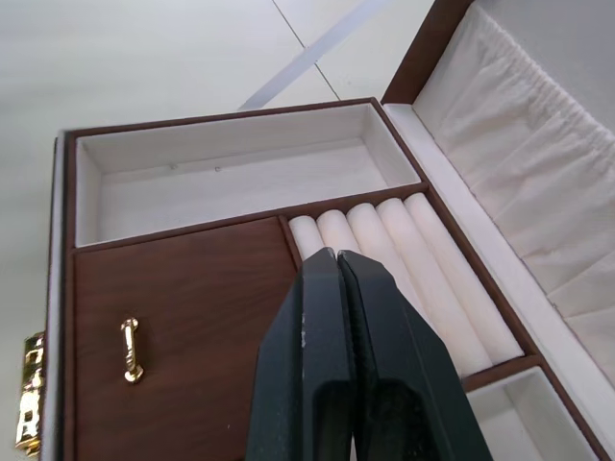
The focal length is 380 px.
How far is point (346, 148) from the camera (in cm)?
23.5
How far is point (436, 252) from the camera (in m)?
0.17
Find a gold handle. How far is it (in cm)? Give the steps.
Location: (133, 374)
Edge pixels: (130, 318), (134, 382)
Span in the image = sqrt((134 - 130)^2 + (382 - 318)^2) = 64 px
Real span ≈ 2.1 cm
Distance from the camera = focal length * real span / span in the image = 380 * 2.1 / 64 = 12.5 cm
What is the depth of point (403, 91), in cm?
23.0
